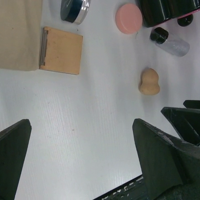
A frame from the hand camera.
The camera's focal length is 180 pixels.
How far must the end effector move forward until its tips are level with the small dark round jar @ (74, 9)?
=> 18.1 centimeters along the approach axis.
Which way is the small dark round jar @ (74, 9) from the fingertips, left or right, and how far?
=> 1.0 centimeters left, more or less.
